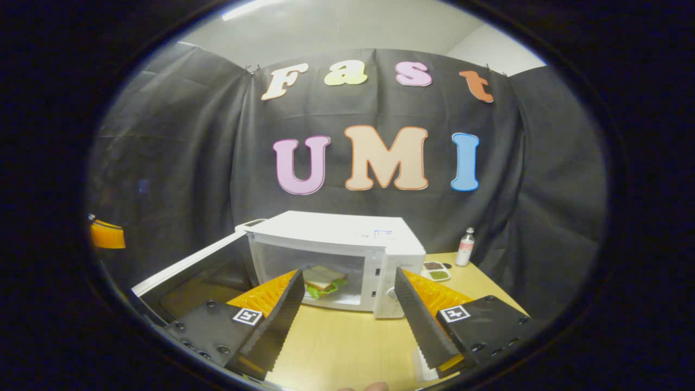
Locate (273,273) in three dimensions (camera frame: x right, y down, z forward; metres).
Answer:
(-0.228, 0.257, 0.450)

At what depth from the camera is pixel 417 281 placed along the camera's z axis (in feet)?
0.386

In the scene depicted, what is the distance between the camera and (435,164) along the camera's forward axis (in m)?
0.700

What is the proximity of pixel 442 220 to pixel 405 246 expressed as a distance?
0.510 metres

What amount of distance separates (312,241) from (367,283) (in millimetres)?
173

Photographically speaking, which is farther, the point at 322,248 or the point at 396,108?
the point at 396,108

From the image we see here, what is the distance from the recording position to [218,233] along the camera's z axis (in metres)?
0.750

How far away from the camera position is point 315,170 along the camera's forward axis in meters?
0.782

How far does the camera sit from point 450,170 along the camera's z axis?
2.274 feet

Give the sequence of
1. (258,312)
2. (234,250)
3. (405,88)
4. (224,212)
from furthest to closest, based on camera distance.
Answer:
1. (224,212)
2. (405,88)
3. (234,250)
4. (258,312)

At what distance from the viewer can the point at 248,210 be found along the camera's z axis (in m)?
0.862

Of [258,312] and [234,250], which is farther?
[234,250]

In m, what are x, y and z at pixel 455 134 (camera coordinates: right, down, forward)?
(0.508, -0.350, 0.661)

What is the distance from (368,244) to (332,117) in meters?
0.684

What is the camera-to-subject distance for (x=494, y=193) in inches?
26.22

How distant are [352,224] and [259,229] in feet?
0.850

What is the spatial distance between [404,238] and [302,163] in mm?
611

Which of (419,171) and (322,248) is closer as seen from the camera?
(322,248)

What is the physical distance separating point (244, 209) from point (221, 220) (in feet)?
0.538

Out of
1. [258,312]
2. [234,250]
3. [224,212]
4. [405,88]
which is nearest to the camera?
[258,312]

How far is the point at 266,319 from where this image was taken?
65 millimetres

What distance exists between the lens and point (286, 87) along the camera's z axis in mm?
754

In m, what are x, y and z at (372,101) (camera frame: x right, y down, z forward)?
(0.112, -0.529, 0.708)
